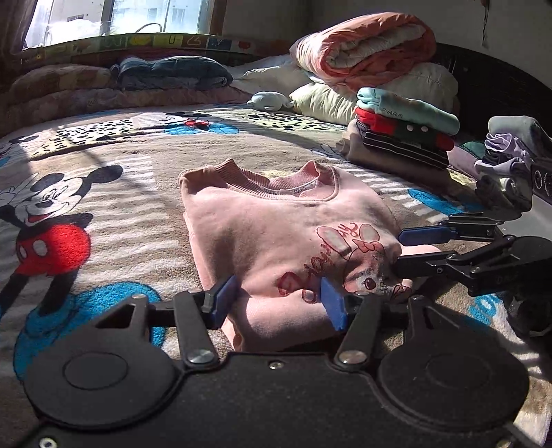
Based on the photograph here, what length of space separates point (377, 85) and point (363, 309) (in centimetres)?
95.5

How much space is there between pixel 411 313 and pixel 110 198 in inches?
11.32

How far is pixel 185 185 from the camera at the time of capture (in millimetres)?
205

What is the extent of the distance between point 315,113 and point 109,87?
916 millimetres

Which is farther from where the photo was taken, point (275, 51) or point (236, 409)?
point (275, 51)

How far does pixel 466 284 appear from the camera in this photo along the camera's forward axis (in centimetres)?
13.6

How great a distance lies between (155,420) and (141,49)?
1657mm

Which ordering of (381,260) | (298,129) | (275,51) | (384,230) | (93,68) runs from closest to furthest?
1. (381,260)
2. (384,230)
3. (298,129)
4. (93,68)
5. (275,51)

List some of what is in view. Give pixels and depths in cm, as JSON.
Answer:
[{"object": "Mickey Mouse blanket", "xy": [104, 179], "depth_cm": 27.6}, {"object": "small plush toy", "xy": [269, 100], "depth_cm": 96.9}, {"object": "rolled quilt", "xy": [366, 45], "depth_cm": 78.2}, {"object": "pink sweatshirt", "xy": [276, 234], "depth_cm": 17.6}]

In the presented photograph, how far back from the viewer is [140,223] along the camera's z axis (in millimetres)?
212

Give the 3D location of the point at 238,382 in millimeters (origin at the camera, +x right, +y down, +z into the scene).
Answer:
(-9, 37, 51)

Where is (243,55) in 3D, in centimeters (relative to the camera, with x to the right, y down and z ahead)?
(-22.8, -111.7, 145.8)

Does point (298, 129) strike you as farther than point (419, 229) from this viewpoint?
Yes

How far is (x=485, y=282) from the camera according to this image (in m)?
0.13

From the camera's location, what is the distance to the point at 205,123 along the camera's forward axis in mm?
619

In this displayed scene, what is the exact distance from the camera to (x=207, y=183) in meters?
0.21

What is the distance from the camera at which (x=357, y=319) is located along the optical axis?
0.08m

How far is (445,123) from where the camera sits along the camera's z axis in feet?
1.35
